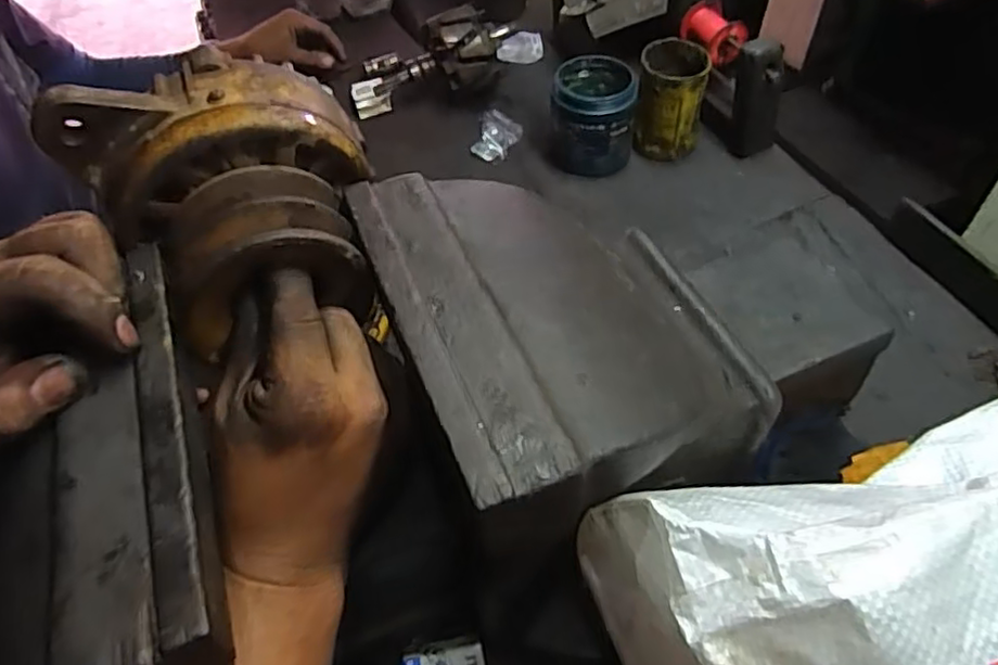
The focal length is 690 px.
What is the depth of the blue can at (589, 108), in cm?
78.6
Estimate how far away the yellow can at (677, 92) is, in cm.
78.9
